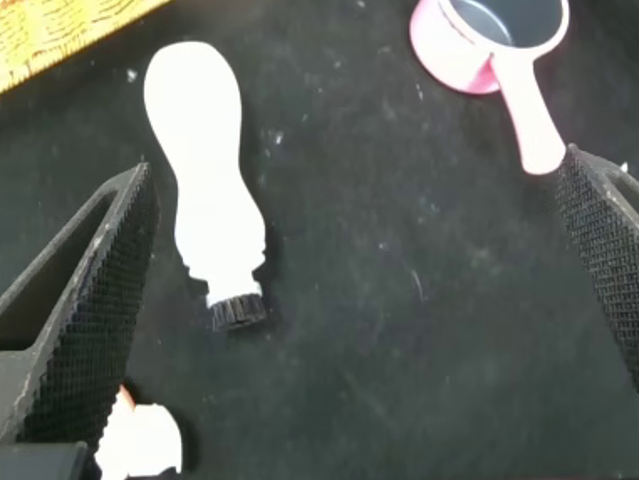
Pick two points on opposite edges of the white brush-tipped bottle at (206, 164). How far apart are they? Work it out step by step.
Physical size ≈ 14.7 cm
Endpoints: (180, 45), (242, 325)
Size in the image = √((242 - 180)² + (325 - 45)²) = 287 px
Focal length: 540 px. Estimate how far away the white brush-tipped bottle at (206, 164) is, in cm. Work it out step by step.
Depth = focal length · physical size / size in the image = 540 · 14.7 / 287 = 27.7 cm
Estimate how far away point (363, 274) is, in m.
0.295
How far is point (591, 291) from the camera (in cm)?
32.3
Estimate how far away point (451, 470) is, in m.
0.265
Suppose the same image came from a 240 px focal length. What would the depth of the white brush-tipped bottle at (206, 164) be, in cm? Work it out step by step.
Depth = focal length · physical size / size in the image = 240 · 14.7 / 287 = 12.3 cm
